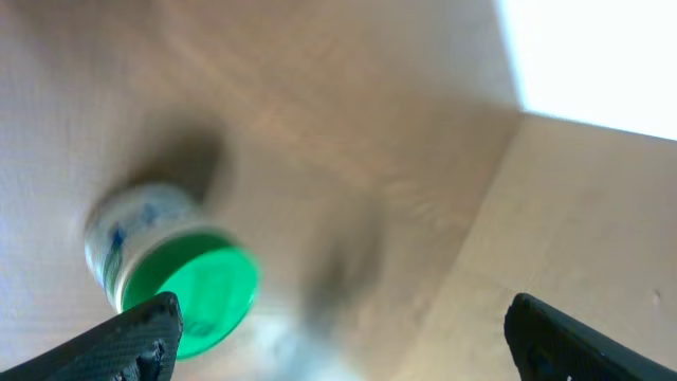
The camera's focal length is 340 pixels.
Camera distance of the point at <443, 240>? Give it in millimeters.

725 millimeters

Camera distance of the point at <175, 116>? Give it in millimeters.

214 millimeters

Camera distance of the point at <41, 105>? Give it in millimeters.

165 millimeters

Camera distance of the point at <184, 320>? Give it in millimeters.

171 millimeters

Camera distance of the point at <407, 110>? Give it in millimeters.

426 millimeters

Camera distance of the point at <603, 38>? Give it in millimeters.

507 millimeters

